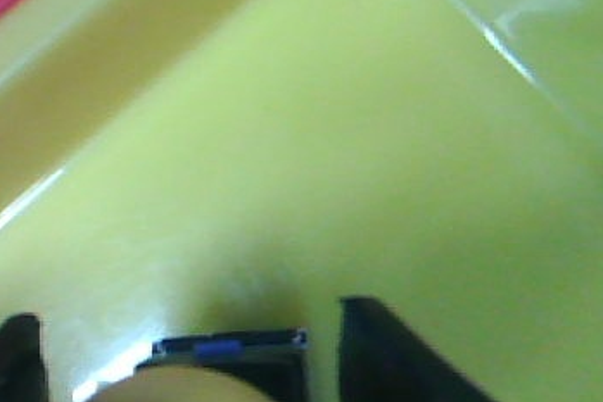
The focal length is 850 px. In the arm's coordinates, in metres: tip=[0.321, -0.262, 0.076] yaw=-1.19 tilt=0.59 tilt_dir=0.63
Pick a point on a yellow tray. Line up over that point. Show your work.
Yellow tray: at (384, 56)
Spot straight below the gripper: (206, 373)
Gap right in the image ≈ 0.031 m
Gap up in the image ≈ 0.062 m
Image right, in the arm's axes = (cos(yaw), sin(yaw)) = (cos(-1.19), sin(-1.19)) = (0.372, -0.928)
Image up, in the arm's axes = (-sin(yaw), cos(yaw)) = (0.928, 0.372)
Move = gap right × image right + gap up × image up = 0.031 × (0.372, -0.928) + 0.062 × (0.928, 0.372) = (0.069, -0.006) m
Target = tip + move = (0.321, -0.262) + (0.069, -0.006) = (0.390, -0.268) m
Length of the move = √(0.069² + (-0.006)²) = 0.069 m
Already lined up (within 0.02 m)? 0.069 ≥ 0.02, so no
